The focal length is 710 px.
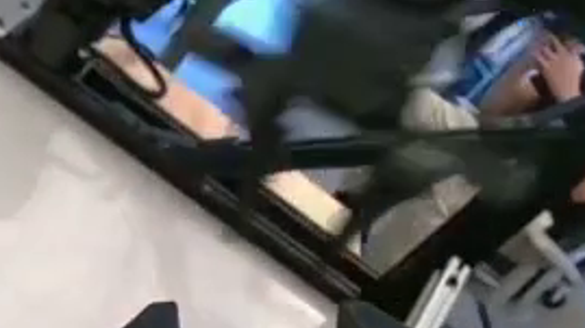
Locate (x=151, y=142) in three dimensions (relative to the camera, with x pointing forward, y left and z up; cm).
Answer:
(58.7, 12.0, 1.8)

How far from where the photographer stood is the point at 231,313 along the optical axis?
0.529m

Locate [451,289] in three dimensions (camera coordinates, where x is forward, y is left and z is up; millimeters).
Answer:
(601, -129, -105)

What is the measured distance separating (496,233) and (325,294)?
0.508ft

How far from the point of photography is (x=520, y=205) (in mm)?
579

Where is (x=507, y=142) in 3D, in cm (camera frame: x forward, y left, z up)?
(55.6, -15.8, 1.5)

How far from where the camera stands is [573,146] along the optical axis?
0.550 m

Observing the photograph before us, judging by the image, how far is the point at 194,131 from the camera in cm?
64.7

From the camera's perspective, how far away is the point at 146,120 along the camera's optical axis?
61.9 cm

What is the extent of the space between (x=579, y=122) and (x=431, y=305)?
17.8 centimetres

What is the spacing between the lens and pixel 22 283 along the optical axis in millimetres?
406

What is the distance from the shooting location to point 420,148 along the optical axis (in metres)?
0.357

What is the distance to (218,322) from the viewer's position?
0.512 metres

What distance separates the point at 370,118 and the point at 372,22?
47 mm

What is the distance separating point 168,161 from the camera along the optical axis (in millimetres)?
593

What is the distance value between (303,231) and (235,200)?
8.0cm
